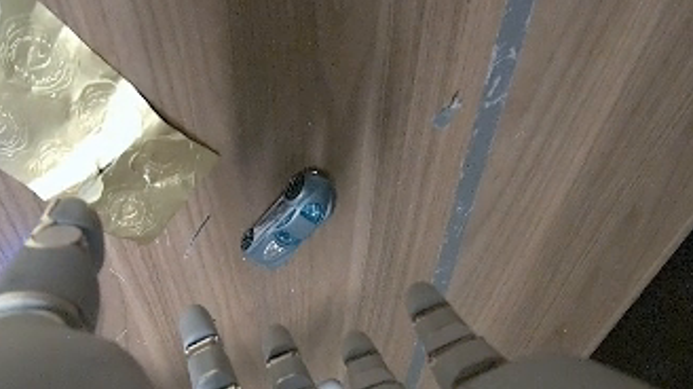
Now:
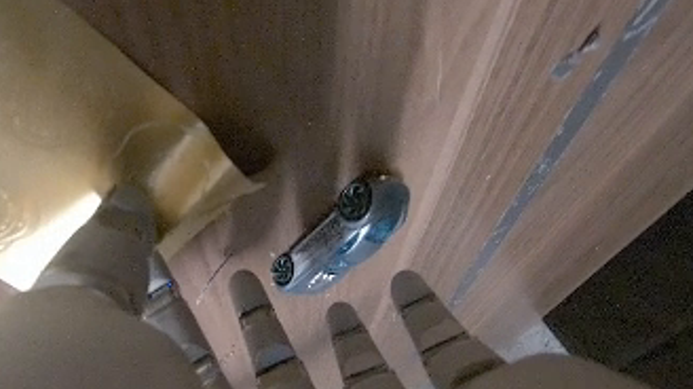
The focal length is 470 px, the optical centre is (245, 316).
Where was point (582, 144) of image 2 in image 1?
[489, 196]
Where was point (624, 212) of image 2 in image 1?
[571, 288]
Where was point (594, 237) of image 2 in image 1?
[550, 311]
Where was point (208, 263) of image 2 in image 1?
[192, 218]
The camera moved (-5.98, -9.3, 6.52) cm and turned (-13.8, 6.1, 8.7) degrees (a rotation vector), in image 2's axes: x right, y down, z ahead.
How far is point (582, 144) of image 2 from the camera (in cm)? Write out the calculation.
Same point in image 1: (489, 196)
Lens distortion: small, but non-square pixels can throw off triangulation
Depth by eye ≈ 24.3 cm
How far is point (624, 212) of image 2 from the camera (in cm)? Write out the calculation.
Same point in image 1: (571, 288)
Lens distortion: small, but non-square pixels can throw off triangulation
Depth by eye ≈ 36.4 cm
